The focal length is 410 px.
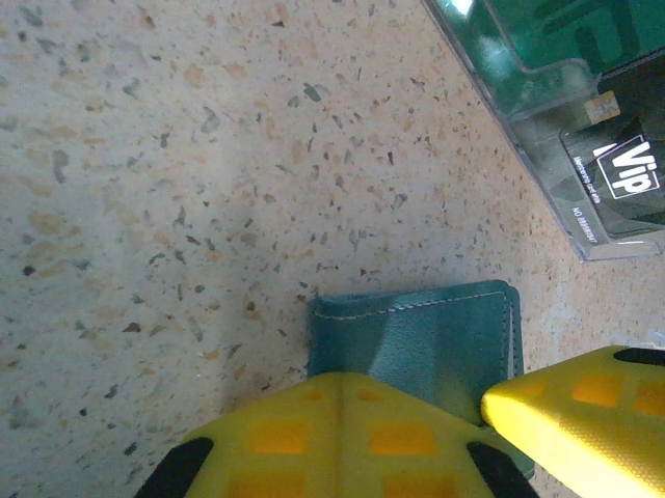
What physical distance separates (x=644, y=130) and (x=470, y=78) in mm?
63

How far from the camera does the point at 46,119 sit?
2.47 inches

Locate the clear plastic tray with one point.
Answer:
(540, 93)

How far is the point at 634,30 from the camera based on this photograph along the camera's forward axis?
114 millimetres

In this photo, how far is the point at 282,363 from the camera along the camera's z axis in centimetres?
9.1

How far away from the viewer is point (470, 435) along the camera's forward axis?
0.065 meters

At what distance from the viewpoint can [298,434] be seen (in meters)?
0.068

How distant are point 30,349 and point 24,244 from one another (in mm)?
16

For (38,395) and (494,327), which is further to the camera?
(494,327)

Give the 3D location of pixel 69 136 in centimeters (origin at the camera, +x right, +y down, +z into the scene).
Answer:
(-4.3, -1.8, 6.5)

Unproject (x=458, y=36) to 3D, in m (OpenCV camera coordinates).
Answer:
(0.040, -0.067, 0.126)

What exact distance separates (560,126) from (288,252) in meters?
0.114

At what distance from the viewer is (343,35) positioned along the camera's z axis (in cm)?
10.1

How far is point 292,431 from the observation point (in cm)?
6.8

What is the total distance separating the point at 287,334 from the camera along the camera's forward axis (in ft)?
0.300

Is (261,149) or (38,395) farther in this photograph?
(261,149)

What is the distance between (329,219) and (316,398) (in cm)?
4.2

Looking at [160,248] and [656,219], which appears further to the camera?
[656,219]
